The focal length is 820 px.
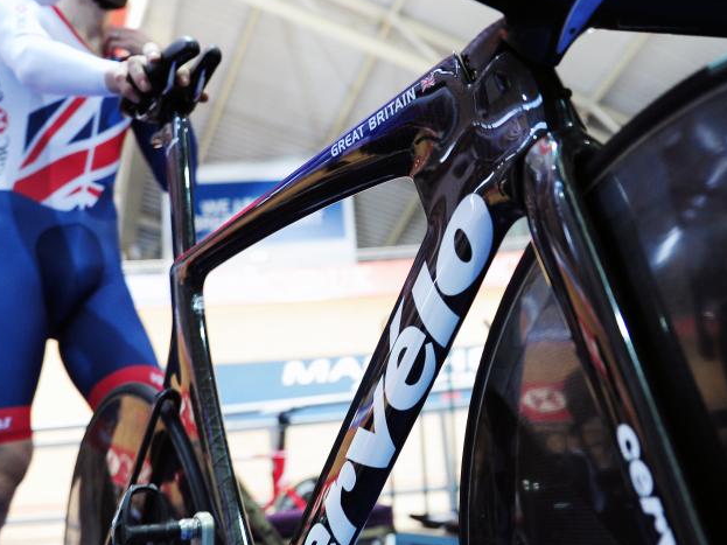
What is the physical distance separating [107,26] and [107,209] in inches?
18.8

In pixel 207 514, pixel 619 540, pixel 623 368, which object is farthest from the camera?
pixel 207 514

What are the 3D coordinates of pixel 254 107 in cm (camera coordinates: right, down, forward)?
(-164, -249, 1268)

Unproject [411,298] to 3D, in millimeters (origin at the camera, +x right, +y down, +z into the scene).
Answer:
(50, 27, 848)

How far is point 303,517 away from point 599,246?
525 mm

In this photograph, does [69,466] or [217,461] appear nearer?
[217,461]

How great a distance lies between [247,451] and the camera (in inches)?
313

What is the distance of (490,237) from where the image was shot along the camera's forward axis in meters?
0.77

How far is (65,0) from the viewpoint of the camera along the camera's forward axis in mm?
1989

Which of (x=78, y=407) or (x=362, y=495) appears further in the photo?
(x=78, y=407)

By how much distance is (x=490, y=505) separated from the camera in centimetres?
85

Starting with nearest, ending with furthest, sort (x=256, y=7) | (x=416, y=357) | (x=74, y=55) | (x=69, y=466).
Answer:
1. (x=416, y=357)
2. (x=74, y=55)
3. (x=69, y=466)
4. (x=256, y=7)

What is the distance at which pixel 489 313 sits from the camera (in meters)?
9.48

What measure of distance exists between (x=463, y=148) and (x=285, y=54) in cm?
1136

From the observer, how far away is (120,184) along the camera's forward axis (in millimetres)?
12013

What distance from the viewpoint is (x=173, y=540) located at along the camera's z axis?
4.03 feet

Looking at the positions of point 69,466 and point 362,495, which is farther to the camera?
point 69,466

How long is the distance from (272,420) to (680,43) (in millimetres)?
8235

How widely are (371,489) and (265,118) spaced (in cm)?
1236

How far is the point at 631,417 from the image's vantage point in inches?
21.9

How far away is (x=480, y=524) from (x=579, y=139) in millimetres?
415

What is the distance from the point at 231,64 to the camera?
11949mm

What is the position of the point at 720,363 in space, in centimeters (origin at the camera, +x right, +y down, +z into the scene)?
(26, 7, 57)
